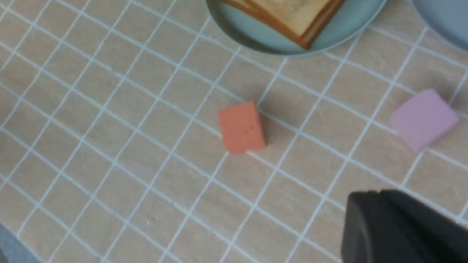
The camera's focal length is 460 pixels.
### With a barrier placed midway between the pink cube @ (423, 119) and the coral block @ (242, 131), which side of it in the image, left or right, would the arm reach to grab the coral block @ (242, 131)?
Left

### From the camera's view, which of right or left makes the statement 'the coral block @ (242, 131) lies to the ___ of the pink cube @ (423, 119)' untrue?
Right

